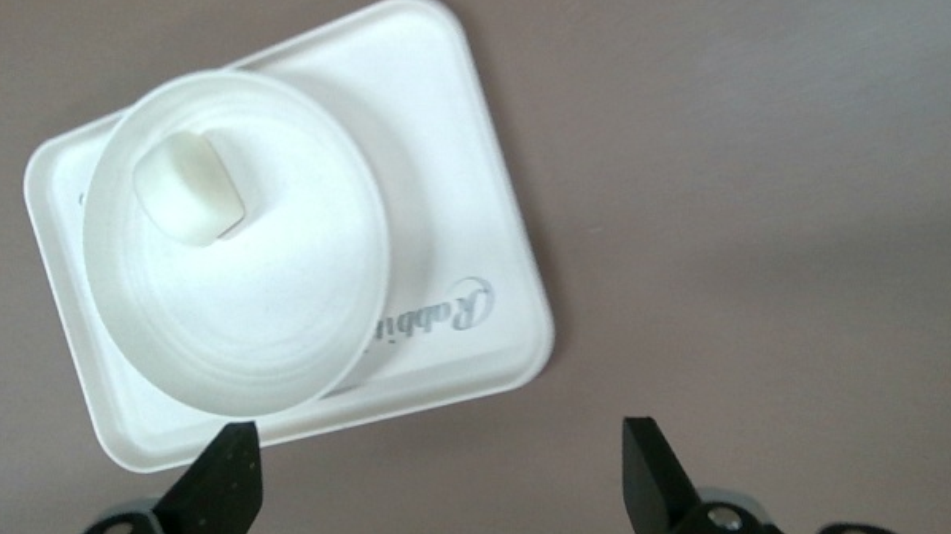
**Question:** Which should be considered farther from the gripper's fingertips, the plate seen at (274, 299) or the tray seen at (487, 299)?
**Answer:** the plate

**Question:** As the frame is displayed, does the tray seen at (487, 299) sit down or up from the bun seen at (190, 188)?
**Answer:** down

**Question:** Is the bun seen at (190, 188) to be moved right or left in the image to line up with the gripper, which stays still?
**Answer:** right

